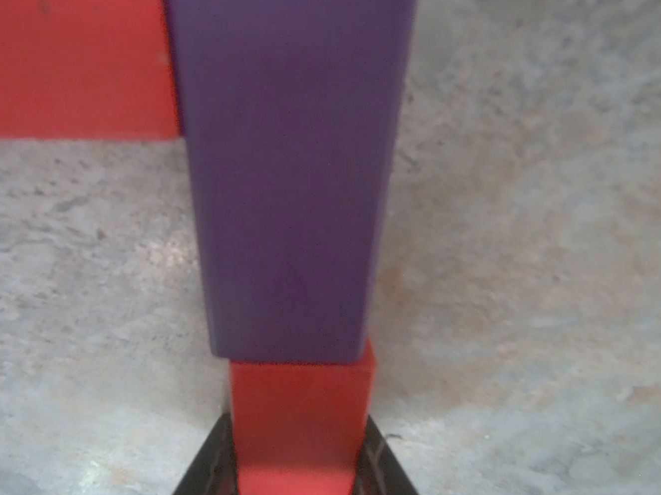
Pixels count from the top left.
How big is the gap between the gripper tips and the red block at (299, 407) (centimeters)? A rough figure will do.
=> About 3 centimeters.
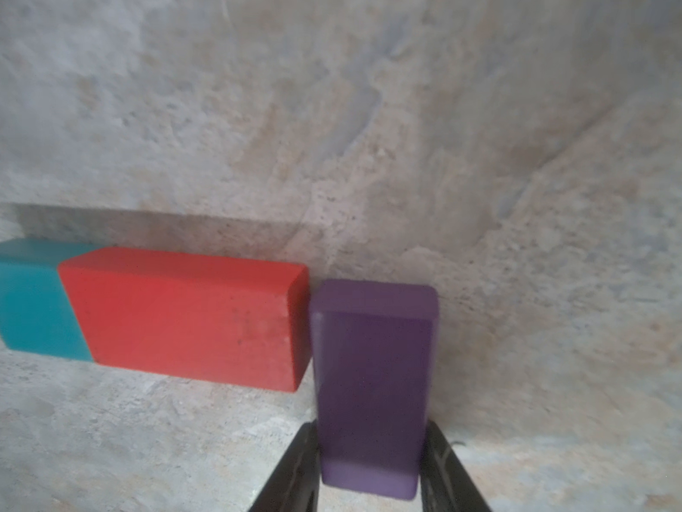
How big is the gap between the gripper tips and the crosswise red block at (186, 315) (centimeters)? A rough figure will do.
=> About 6 centimeters.
